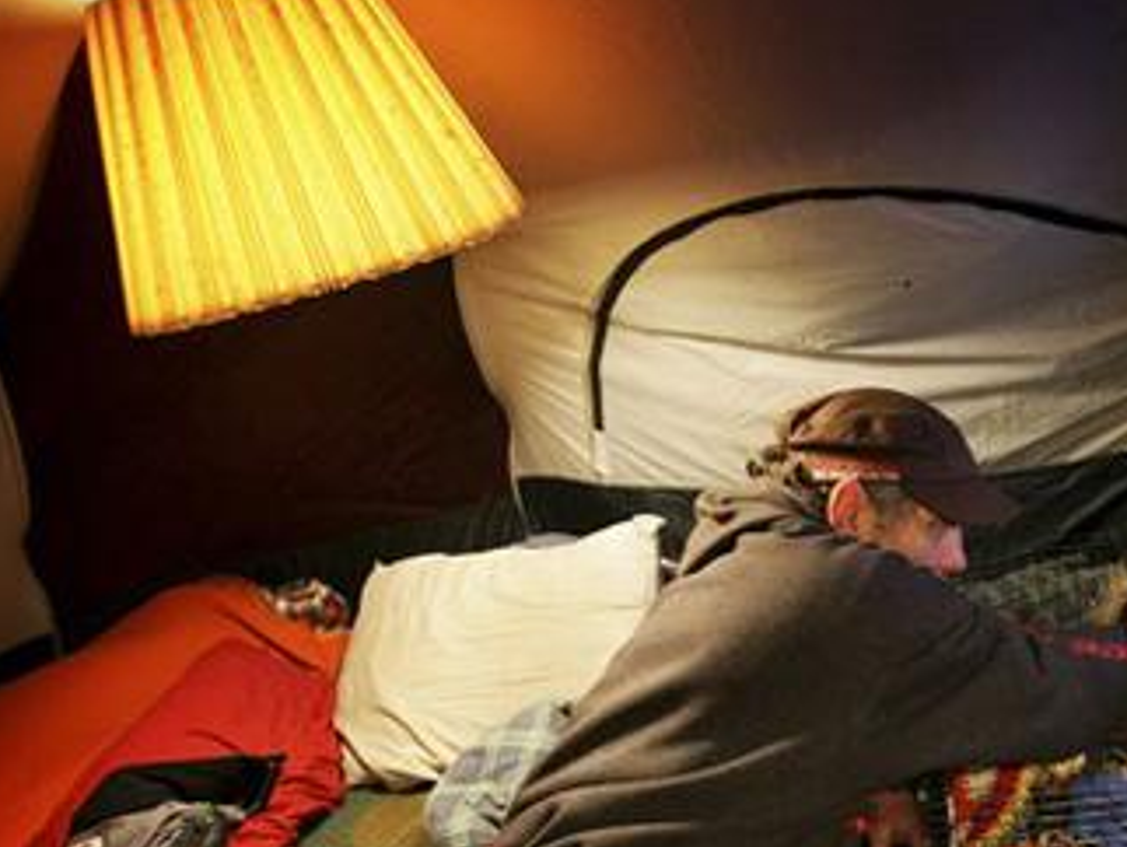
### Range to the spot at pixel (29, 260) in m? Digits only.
2.67

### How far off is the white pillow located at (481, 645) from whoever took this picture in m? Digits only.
2.44

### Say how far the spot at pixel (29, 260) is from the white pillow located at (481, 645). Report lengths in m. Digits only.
1.09

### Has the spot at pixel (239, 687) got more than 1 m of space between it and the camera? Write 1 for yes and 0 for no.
1

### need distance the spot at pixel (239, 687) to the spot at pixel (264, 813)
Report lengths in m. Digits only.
0.28

